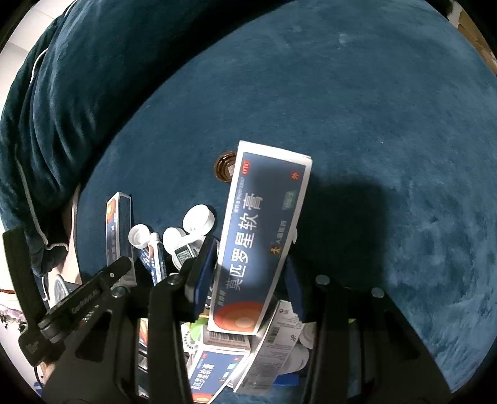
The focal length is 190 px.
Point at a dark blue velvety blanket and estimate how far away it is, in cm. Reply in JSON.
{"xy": [139, 93], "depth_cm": 23.3}
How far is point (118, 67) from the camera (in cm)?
16.6
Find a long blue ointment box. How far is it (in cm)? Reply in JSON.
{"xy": [270, 180], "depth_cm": 8.9}
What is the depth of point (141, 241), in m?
0.194
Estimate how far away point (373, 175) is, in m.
0.130
